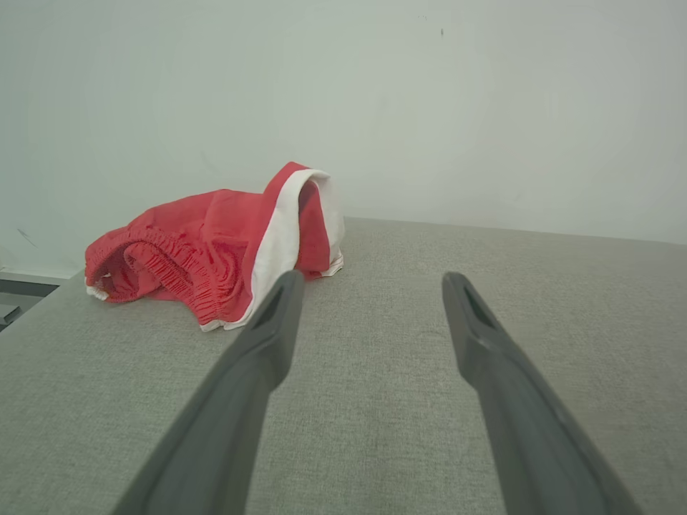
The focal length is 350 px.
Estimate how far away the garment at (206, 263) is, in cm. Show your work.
True size ~ 22.2 cm
Endpoints: (99, 298), (342, 219)
Apparent size = sqrt((342 - 99)**2 + (298 - 219)**2) = 256 px
Distance = focal length * true size / apparent size = 350 * 22.2 / 256 = 30.4 cm
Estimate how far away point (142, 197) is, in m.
0.70
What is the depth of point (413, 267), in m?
0.36
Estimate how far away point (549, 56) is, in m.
0.54
